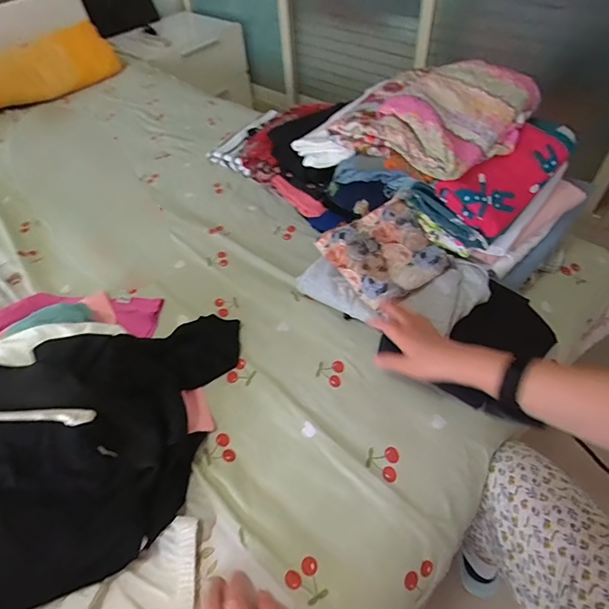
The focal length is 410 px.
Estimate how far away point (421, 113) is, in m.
0.646
